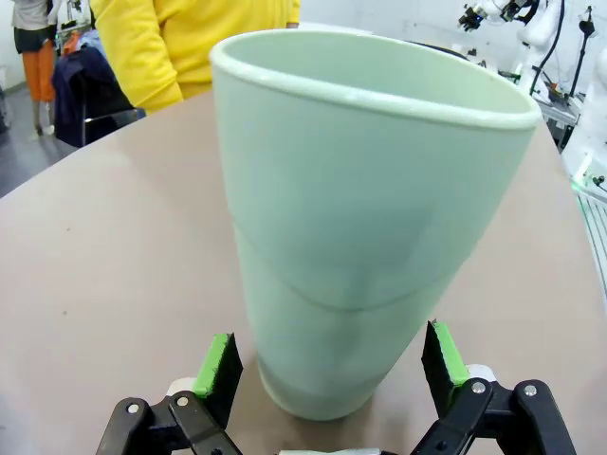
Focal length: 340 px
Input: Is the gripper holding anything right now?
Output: No, its fingers are open and it is not holding anything.
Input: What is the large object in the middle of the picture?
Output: a pale green cup
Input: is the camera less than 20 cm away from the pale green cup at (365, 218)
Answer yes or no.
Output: Yes
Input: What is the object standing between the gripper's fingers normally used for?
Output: It is normally used for holding drinks.
